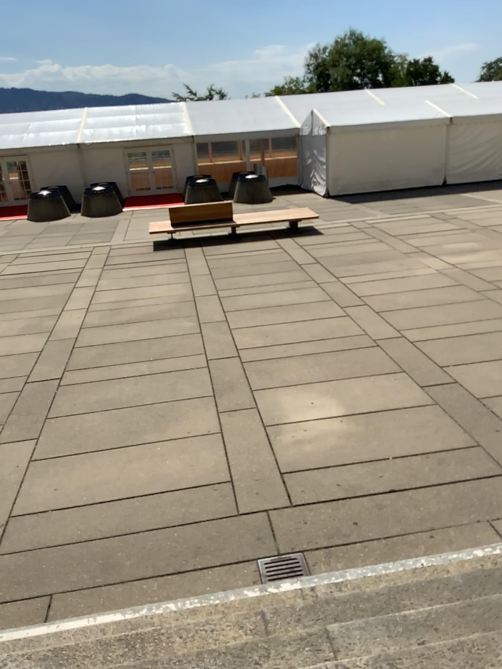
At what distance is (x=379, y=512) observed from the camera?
12.8ft

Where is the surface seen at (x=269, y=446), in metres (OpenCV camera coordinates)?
(0.17, 1.03, 4.76)

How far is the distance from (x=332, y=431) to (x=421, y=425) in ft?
2.52

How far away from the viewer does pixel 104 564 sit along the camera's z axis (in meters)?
3.62

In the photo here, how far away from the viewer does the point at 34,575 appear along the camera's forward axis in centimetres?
354

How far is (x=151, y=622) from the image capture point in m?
2.91

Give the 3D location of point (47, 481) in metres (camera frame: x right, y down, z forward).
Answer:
(-1.66, 1.26, 4.51)

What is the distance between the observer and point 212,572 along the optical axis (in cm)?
352

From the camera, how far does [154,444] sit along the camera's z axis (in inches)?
194

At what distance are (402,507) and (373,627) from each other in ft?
4.83

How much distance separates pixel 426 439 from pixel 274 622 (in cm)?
237

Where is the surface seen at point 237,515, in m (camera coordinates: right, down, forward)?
(-0.09, 1.35, 3.96)

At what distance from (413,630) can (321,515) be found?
4.85 ft

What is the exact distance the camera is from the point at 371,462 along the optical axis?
14.6 ft

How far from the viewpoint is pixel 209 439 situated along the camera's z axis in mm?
4965

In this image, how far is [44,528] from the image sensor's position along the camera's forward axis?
3953 mm
